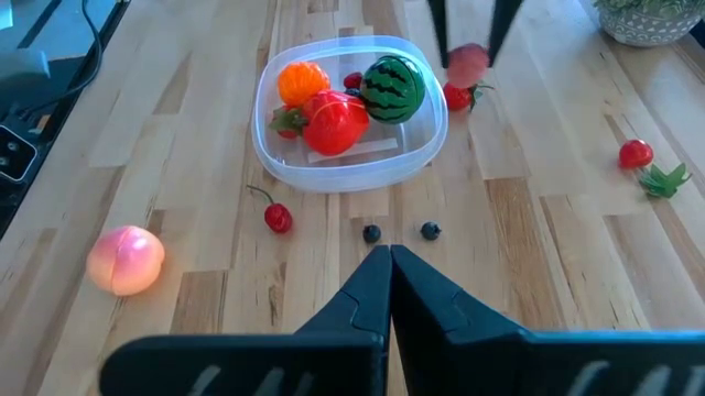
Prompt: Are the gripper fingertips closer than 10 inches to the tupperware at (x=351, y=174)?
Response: yes

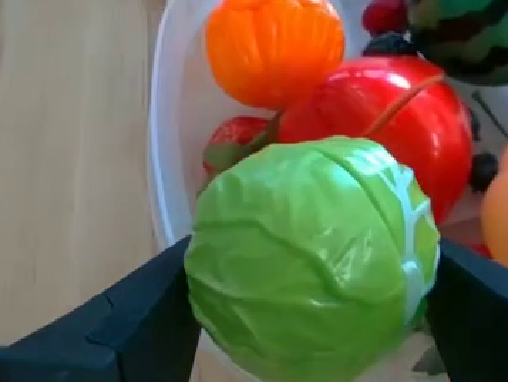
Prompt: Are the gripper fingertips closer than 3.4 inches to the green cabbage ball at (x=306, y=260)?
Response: yes

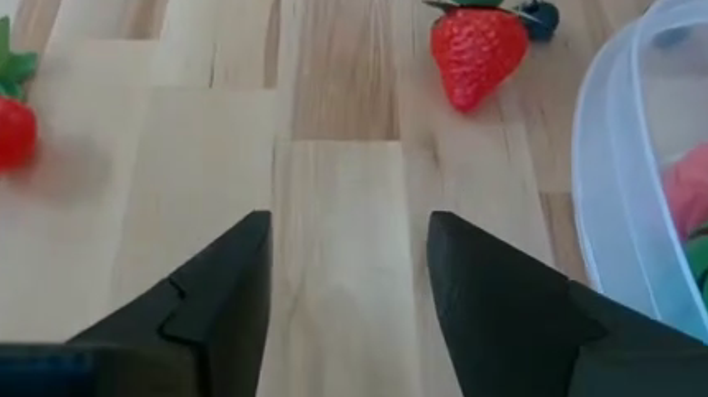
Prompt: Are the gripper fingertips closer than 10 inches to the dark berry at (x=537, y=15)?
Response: yes

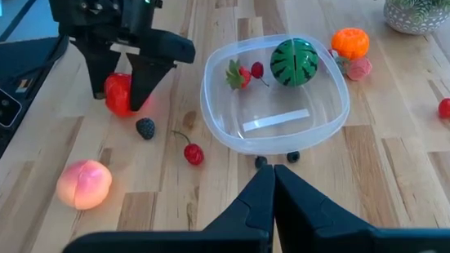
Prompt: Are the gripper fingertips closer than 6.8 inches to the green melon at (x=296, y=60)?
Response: no

